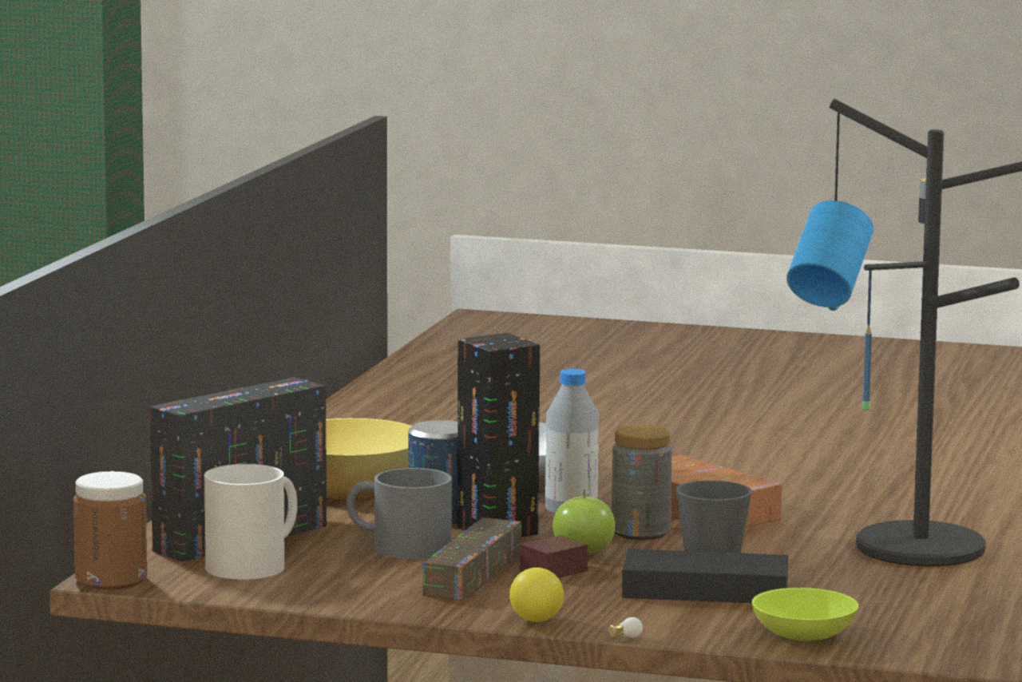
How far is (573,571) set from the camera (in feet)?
11.601

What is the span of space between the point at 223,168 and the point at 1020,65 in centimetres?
181.0

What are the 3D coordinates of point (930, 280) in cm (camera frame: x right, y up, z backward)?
(46.8, 6.7, -356.9)

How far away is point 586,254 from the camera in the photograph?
15.820ft

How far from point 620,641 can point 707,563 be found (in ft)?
0.672

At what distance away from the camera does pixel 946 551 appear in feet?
11.769

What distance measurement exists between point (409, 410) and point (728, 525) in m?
0.831

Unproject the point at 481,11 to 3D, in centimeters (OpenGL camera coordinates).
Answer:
(-6.0, 66.0, -641.6)

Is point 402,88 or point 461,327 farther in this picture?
point 402,88

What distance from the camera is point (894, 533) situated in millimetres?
3655

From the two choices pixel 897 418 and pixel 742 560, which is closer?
pixel 742 560

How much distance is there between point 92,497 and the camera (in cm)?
344.5

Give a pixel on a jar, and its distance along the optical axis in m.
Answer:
(641, 481), 3.650 m

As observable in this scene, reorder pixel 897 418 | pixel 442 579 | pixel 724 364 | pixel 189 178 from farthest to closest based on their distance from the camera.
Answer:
pixel 189 178 > pixel 724 364 > pixel 897 418 > pixel 442 579

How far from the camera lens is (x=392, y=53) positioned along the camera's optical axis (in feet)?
20.867

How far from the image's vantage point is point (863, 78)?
6.788m

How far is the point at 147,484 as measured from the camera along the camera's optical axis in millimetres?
4037

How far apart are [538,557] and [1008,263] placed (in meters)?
3.685
